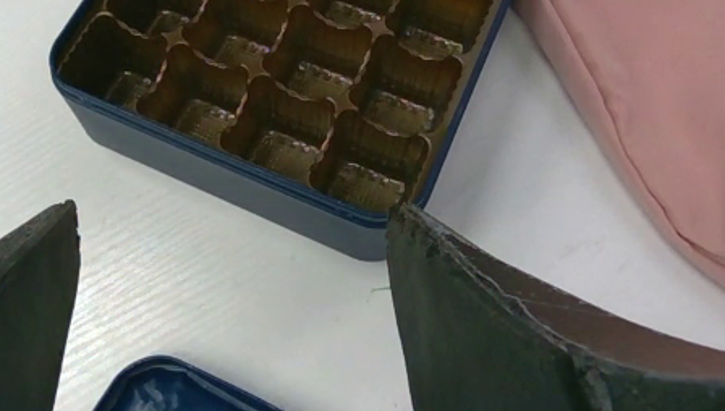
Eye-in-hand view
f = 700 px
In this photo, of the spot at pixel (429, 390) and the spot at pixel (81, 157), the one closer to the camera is the spot at pixel (429, 390).
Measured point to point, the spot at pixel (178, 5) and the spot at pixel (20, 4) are ten centimetres apart.
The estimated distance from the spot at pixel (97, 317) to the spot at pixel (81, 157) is eight centimetres.
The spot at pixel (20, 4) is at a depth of thirty-seven centimetres.
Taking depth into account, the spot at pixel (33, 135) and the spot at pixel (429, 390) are thirty centimetres apart.
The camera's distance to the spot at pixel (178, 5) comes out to thirty-five centimetres.
